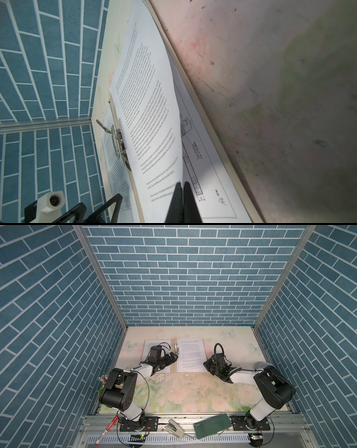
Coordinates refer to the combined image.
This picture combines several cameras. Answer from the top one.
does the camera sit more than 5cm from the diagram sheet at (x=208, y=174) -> yes
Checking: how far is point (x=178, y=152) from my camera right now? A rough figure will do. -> 15cm
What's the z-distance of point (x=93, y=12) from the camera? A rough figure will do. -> 33cm
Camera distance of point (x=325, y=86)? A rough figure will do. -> 6cm
